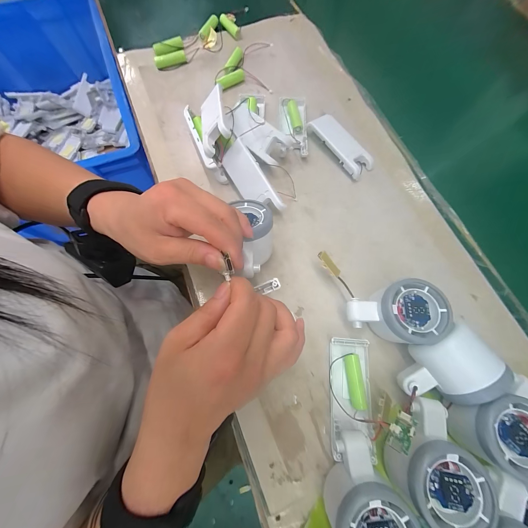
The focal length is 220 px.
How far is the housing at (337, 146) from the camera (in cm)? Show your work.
Opposite edges: (321, 116), (369, 170)
True size ≈ 9.9 cm
Size in the image = √((369 - 321)² + (170 - 116)²) = 72 px
Distance = focal length × true size / size in the image = 220 × 9.9 / 72 = 30.2 cm
